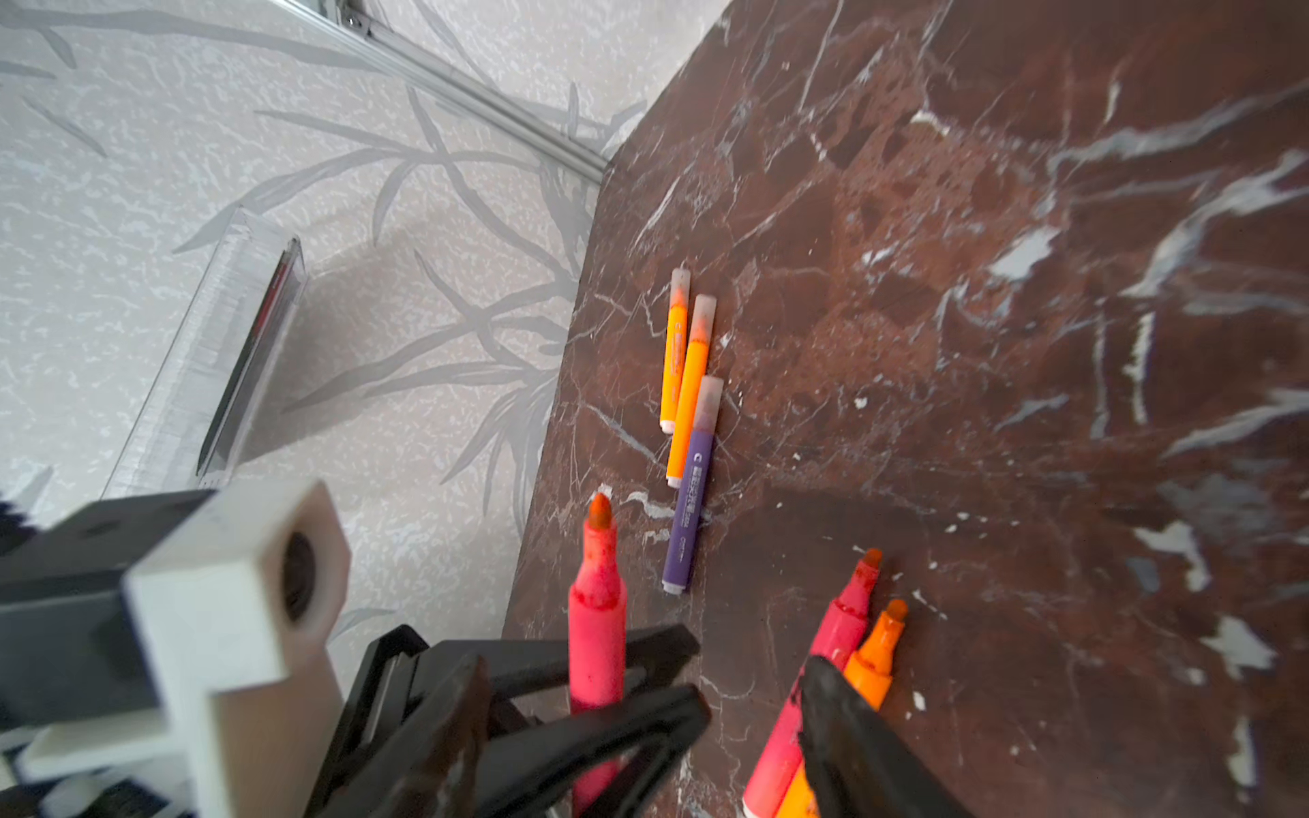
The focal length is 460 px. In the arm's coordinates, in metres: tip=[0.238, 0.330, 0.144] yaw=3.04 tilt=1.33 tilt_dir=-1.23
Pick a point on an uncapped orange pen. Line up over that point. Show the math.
Uncapped orange pen: pixel (875, 658)
Spot straight below the gripper: (984, 699)
Error right in the image ≈ -0.028 m
Error up in the image ≈ 0.014 m
Image right, in the arm's axes = (cos(yaw), sin(yaw)) = (cos(3.04), sin(3.04)) = (-0.995, 0.101)
Image up, in the arm's axes = (-sin(yaw), cos(yaw)) = (-0.101, -0.995)
Move = error right · image right + error up · image up = -0.028 · (-0.995, 0.101) + 0.014 · (-0.101, -0.995) = (0.026, -0.017) m
Goal = tip + move = (0.238, 0.330) + (0.026, -0.017) = (0.264, 0.313) m
Distance to move = √(0.026² + (-0.017)²) = 0.031 m
Lined up already (within 0.02 m)? 0.031 ≥ 0.02, so no
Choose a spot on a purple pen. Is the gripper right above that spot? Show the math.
Purple pen: pixel (694, 481)
Spot straight below the gripper: (984, 699)
Error right in the image ≈ -0.121 m
Error up in the image ≈ 0.122 m
Image right, in the arm's axes = (cos(yaw), sin(yaw)) = (cos(3.04), sin(3.04)) = (-0.995, 0.101)
Image up, in the arm's axes = (-sin(yaw), cos(yaw)) = (-0.101, -0.995)
Move = error right · image right + error up · image up = -0.121 · (-0.995, 0.101) + 0.122 · (-0.101, -0.995) = (0.108, -0.134) m
Goal = tip + move = (0.238, 0.330) + (0.108, -0.134) = (0.346, 0.196) m
Distance to move = √(0.108² + (-0.134)²) = 0.172 m
Lined up (within 0.02 m)? 0.172 ≥ 0.02, so no
